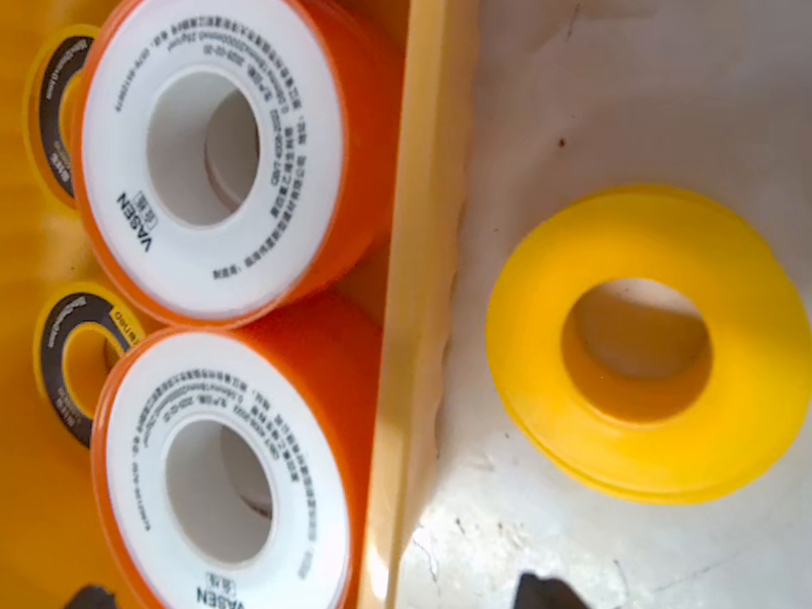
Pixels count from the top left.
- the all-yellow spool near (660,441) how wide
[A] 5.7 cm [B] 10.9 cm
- A
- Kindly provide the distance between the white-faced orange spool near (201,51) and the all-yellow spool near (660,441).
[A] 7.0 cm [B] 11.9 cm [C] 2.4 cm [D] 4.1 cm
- B
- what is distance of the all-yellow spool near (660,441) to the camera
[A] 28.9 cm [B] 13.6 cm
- B
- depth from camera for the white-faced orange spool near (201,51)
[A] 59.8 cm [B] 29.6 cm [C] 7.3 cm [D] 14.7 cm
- D
